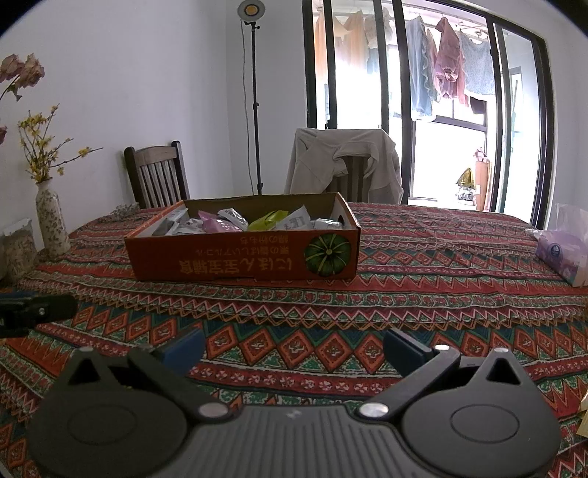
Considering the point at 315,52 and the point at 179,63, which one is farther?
the point at 315,52

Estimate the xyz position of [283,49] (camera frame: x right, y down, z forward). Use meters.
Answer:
(-0.086, -1.601, 1.561)

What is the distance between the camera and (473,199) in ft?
10.533

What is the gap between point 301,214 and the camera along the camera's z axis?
36.5cm

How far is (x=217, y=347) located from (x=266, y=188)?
6.050ft

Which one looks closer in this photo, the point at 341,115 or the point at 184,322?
the point at 184,322

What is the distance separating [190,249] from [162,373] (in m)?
0.292

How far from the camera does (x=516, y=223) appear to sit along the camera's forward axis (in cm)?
60.2

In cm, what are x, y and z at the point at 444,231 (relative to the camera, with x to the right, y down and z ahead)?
(32.4, -7.4, 52.6)

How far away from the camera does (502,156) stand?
67.65 inches

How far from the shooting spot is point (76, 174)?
62.9cm

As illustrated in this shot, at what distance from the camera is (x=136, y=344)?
0.812 feet

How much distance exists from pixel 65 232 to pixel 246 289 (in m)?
0.558

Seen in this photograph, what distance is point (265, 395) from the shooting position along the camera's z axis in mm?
199

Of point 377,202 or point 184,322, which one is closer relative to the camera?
point 184,322

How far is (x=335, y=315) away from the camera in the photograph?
29.0 cm

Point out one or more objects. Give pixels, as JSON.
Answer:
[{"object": "purple tissue pack", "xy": [562, 253]}]

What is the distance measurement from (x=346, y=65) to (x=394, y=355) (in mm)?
2270
